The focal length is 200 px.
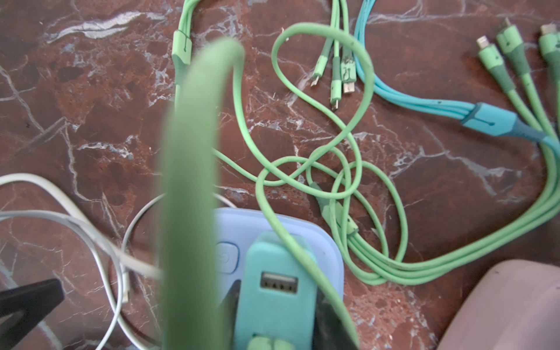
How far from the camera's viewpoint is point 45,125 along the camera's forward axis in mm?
183

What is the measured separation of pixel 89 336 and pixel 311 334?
193 millimetres

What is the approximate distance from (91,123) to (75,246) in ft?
0.327

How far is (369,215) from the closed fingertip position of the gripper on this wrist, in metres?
0.085

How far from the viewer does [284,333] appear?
6.4cm

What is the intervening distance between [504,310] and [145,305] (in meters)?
0.224

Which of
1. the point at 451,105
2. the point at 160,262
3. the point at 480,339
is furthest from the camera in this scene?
the point at 160,262

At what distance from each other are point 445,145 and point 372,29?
98mm

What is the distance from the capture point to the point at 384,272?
0.413ft

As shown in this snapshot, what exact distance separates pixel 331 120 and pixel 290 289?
0.118 m

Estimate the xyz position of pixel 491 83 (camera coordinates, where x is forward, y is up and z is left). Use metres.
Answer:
(0.138, 0.061, -0.153)

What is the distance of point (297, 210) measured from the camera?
0.475ft

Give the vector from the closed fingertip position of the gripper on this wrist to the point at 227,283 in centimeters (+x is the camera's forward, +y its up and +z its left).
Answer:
(1.9, -0.7, 2.5)

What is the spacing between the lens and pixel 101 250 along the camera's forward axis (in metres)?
0.160

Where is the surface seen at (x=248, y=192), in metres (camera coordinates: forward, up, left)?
(0.151, -0.012, 0.019)

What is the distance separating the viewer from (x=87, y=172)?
17.1 cm

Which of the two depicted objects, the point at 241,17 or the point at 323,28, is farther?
the point at 241,17

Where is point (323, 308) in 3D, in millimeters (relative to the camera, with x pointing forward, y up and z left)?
(73, -46, -19)

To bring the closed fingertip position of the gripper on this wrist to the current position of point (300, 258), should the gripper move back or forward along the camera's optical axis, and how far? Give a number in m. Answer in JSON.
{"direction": "back", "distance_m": 0.029}

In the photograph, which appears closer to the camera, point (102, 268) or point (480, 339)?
point (480, 339)

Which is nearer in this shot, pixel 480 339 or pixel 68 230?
pixel 480 339

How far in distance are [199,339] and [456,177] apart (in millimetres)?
186

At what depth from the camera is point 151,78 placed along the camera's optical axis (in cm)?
17.4

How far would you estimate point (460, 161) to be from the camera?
0.135m

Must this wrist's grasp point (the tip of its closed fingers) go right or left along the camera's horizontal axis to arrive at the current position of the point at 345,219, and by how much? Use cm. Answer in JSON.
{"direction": "right", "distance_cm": 4.8}

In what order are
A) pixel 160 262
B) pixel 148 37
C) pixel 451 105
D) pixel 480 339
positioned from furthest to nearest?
pixel 148 37 > pixel 160 262 > pixel 451 105 > pixel 480 339

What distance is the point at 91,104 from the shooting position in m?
0.179
